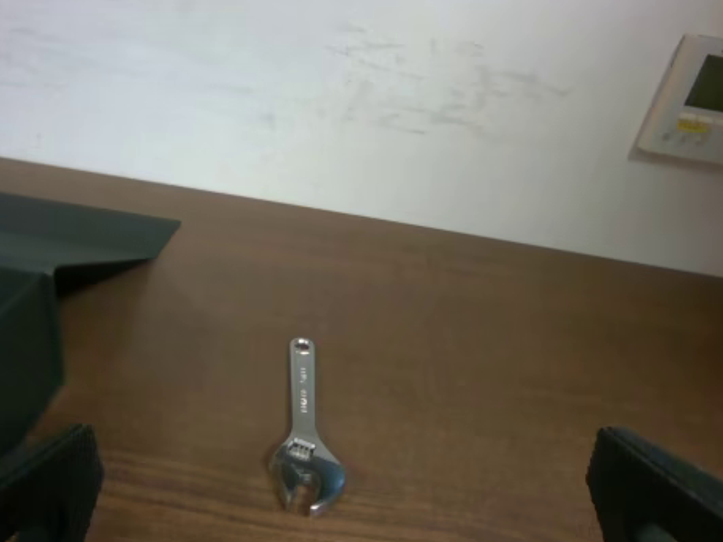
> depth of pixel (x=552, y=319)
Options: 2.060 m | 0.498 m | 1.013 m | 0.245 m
0.498 m
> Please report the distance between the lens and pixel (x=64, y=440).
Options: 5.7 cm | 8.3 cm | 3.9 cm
8.3 cm
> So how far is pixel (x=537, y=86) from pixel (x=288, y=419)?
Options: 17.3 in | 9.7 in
17.3 in
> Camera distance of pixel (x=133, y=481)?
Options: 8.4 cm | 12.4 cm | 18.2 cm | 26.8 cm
26.8 cm
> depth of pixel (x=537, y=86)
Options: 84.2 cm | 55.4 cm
55.4 cm
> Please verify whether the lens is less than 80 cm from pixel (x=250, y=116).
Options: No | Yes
Yes
